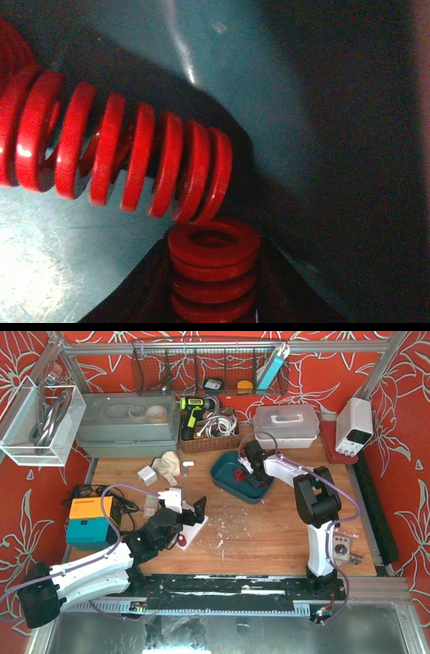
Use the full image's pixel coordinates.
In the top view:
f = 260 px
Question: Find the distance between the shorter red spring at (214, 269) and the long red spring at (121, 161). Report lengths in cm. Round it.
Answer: 4 cm

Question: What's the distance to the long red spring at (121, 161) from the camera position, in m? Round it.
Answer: 0.06 m

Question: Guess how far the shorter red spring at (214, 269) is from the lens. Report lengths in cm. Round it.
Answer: 7 cm

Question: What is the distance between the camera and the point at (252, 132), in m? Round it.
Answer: 0.09 m

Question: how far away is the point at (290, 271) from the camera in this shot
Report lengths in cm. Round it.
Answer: 7 cm

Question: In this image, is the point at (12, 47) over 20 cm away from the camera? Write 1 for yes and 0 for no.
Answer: 0

